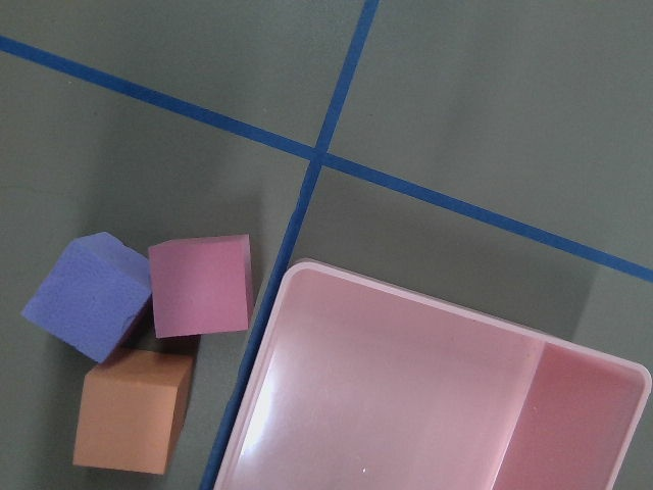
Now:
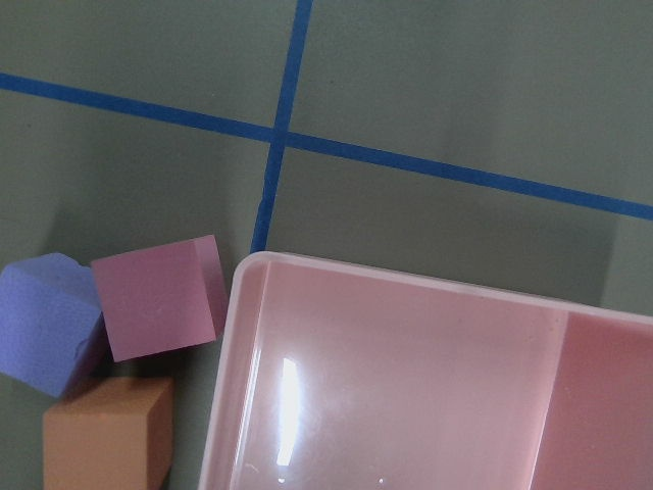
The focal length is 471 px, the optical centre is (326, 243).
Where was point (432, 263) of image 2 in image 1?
[435, 285]
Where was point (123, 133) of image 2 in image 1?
[181, 133]
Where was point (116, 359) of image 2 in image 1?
[158, 336]
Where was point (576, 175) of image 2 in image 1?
[568, 225]
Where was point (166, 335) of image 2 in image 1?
[205, 320]
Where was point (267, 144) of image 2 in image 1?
[307, 161]
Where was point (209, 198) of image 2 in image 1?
[249, 202]
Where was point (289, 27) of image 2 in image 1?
[341, 61]
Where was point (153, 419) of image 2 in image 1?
[179, 392]
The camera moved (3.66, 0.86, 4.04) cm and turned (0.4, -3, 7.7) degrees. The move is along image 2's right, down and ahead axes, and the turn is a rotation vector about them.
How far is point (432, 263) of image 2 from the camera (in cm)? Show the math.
Match in image 1: (435, 285)
Lens distortion: small
Corrected for the turn = (435, 285) rotated by (-0.4, 3, -7.7) degrees = (466, 272)
Parallax in x = 466 - 432 = 34 px
Pixels from centre = 466 - 326 = 140 px
Depth = (focal length × move right - pixels from centre × move ahead) / parallax = (471 × 3.66 - 140 × 4.04) / 34 = (1723.86 - 565.6) / 34 = 1158.26 / 34 = 34.1 cm
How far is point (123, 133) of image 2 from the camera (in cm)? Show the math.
Match in image 1: (181, 133)
Lens distortion: small
Corrected for the turn = (181, 133) rotated by (-0.4, 3, -7.7) degrees = (195, 157)
Parallax in x = 195 - 123 = 72 px
Pixels from centre = 195 - 326 = -131 px
Depth = (focal length × move right - pixels from centre × move ahead) / parallax = (471 × 3.66 - (-131) × 4.04) / 72 = (1723.86 - (-529.24)) / 72 = 2253.1 / 72 = 31.3 cm
